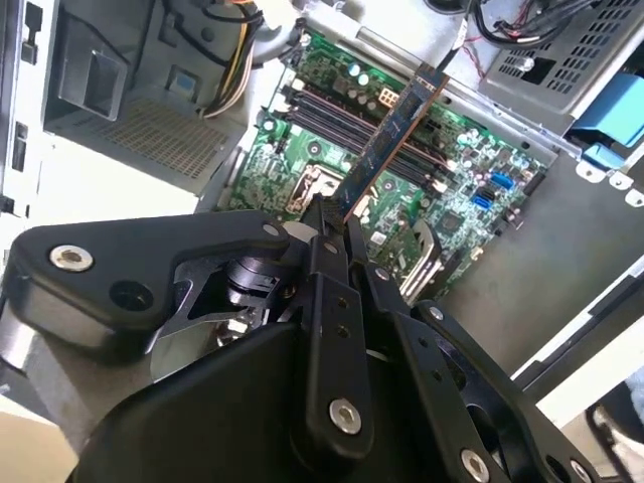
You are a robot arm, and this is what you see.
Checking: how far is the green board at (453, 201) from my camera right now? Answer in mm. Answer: The camera is 369 millimeters from the green board at (453, 201).
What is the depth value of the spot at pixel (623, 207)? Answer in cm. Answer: The spot at pixel (623, 207) sits about 26.9 centimeters away.
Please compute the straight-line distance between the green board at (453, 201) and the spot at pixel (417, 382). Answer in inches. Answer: Roughly 12.4 inches.
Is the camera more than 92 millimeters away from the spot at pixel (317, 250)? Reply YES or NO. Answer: YES
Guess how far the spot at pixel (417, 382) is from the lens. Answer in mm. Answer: I'd estimate 78 millimeters.
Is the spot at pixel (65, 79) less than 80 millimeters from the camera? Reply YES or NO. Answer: NO
